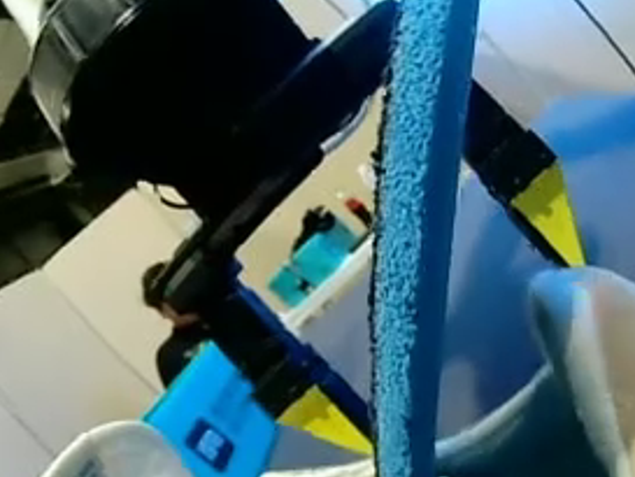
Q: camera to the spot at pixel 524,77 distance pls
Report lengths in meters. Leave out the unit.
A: 1.96
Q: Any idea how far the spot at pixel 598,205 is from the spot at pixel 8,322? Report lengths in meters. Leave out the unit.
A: 2.51
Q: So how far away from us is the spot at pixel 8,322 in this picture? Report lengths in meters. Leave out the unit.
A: 2.08
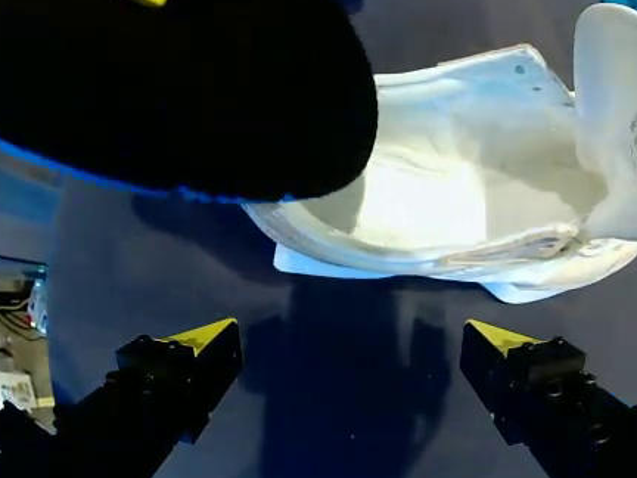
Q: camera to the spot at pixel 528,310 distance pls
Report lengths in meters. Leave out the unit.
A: 0.18
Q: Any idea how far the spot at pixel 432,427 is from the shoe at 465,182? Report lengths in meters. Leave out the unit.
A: 0.17
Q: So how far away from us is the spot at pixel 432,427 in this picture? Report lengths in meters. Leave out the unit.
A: 0.18
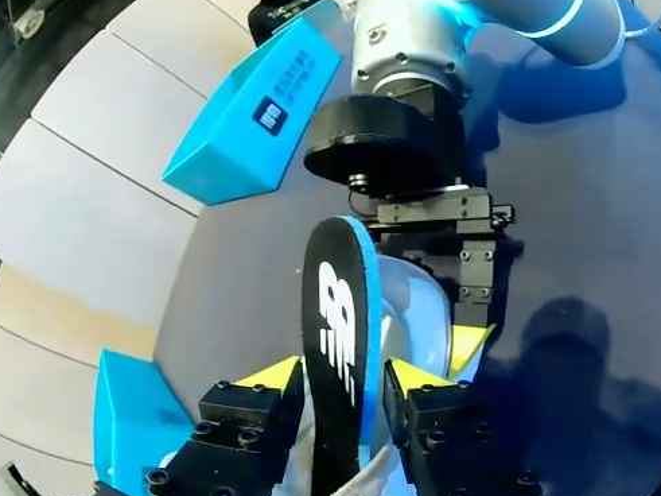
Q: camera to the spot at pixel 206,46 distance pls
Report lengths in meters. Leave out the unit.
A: 1.63
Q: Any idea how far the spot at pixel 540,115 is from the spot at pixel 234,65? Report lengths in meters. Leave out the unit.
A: 2.33
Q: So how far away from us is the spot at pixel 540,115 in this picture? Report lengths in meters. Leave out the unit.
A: 0.20
